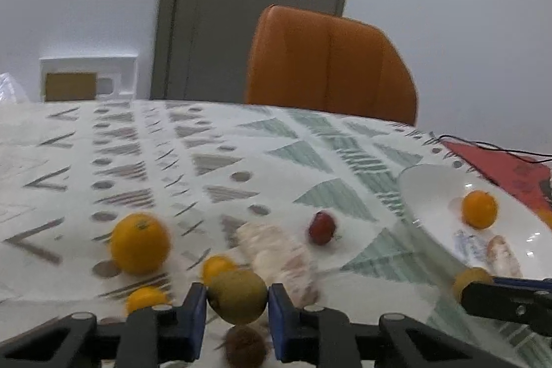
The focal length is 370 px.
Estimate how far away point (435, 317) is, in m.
0.226
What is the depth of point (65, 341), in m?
0.077
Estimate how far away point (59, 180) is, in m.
0.293
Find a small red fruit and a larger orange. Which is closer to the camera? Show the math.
Small red fruit: pixel (321, 230), depth ≈ 27.4 cm
Larger orange: pixel (140, 244), depth ≈ 21.4 cm
Depths: 21.4 < 27.4
Answer: larger orange
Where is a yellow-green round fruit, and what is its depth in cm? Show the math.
Location: (236, 293)
Endpoints: (237, 269), (237, 324)
Size in pixels = 324 - 269 = 55 px
Real size ≈ 2.2 cm
Distance = focal length × real size / size in pixels = 370 × 2.2 / 55 = 14.8 cm
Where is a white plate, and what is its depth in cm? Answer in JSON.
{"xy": [431, 190], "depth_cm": 35.0}
